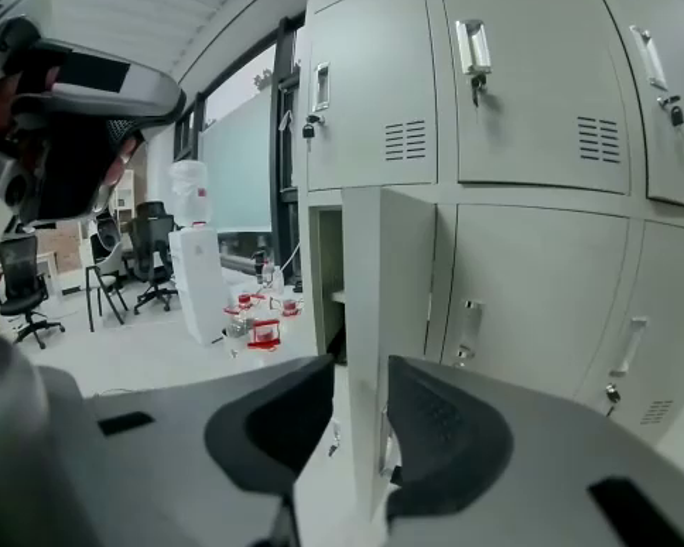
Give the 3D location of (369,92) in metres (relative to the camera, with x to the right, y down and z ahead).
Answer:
(0.043, -0.315, 0.297)

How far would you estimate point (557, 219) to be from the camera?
0.20 m

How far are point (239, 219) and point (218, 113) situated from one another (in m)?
1.35

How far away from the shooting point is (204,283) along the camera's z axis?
144.0 cm

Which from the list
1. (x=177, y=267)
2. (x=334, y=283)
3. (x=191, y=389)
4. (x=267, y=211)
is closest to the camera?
(x=191, y=389)

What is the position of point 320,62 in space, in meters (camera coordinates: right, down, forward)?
(-0.057, -0.437, 0.329)

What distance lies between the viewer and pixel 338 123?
0.35 metres

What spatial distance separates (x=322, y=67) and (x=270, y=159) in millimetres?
1241

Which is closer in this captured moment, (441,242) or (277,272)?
(441,242)

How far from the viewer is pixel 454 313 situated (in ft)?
1.05

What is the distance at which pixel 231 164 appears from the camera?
1.90 m

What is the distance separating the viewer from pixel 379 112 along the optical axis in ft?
0.98

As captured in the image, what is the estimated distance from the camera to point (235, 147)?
180.3 cm

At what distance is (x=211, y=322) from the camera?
1.52m

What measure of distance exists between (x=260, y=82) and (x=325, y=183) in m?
1.95

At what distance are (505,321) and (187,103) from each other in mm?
4031

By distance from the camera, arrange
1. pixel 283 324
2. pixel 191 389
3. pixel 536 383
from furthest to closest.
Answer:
1. pixel 283 324
2. pixel 536 383
3. pixel 191 389

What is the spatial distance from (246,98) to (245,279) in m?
1.71

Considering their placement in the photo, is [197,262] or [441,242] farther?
[197,262]

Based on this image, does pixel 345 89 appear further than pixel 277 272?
No

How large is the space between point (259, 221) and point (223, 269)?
771 mm

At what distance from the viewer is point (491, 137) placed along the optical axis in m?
0.22

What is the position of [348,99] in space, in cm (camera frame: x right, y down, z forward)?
(0.6, -31.9, 32.2)
